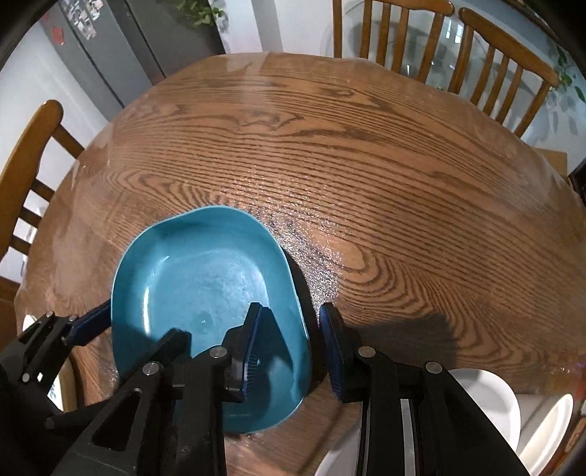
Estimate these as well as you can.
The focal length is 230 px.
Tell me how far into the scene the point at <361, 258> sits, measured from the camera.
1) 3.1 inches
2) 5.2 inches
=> 2
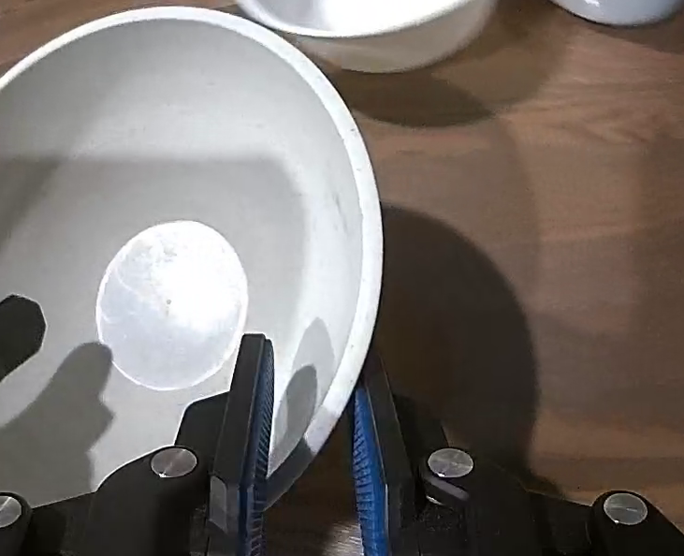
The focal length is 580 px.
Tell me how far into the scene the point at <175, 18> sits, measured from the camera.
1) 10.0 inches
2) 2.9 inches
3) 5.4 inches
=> 3
